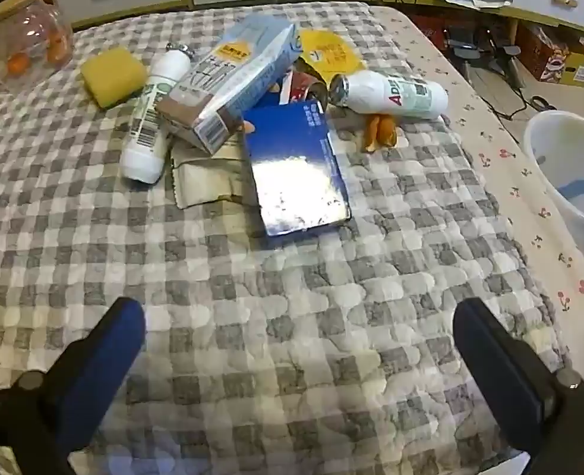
Measured from the camera, the pale blue carton at (x=234, y=80) is 23.2 cm away.
From the lens, the yellow sponge at (x=112, y=75) is about 31.7 cm away.
The distance of the yellow wrapper at (x=329, y=51) from the flattened paper packet at (x=205, y=181) is about 21.1 cm.
In the comparison between the flattened paper packet at (x=205, y=181) and the yellow wrapper at (x=329, y=51), the closer to the camera is the flattened paper packet.
Pixel (x=121, y=235) appears at a camera distance of 25.0 cm.
The blue snack box at (x=294, y=170) has a depth from the camera of 23.3 cm.
Relative to the camera, pixel (x=296, y=298) sits at a depth of 22.5 cm.
